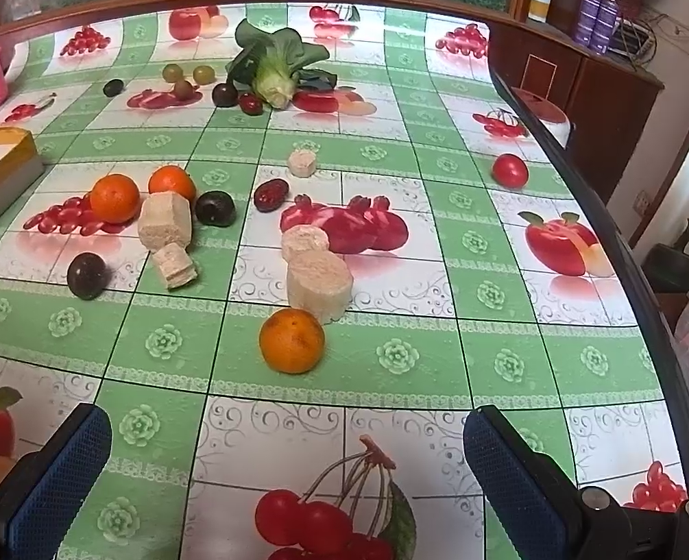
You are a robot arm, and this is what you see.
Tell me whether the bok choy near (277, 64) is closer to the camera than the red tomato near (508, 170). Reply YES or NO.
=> NO
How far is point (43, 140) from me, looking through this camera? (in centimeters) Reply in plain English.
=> The estimated depth of point (43, 140) from the camera is 33.5 centimeters.
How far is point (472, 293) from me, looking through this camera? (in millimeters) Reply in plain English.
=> Seen from the camera, point (472, 293) lies at a depth of 260 millimeters.
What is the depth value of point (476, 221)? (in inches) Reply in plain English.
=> In camera coordinates, point (476, 221) has a depth of 12.2 inches.
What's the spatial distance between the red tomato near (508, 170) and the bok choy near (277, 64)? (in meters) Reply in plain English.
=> The segment joining the red tomato near (508, 170) and the bok choy near (277, 64) has a length of 0.247 meters.
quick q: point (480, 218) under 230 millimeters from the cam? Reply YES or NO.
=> NO
